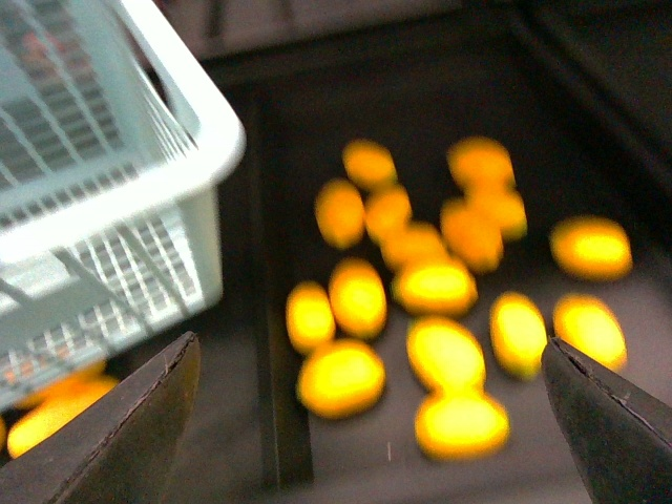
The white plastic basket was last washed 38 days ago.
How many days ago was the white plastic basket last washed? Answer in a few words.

38 days ago

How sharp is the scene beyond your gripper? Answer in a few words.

Blurry and out of focus.

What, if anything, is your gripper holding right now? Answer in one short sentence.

My gripper isn't holding anything.

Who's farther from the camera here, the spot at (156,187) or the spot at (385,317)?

The spot at (385,317).

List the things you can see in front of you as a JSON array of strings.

["white plastic basket", "yellow-orange fruits", "dark surface", "gripper fingers"]

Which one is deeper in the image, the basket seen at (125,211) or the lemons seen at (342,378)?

The lemons.

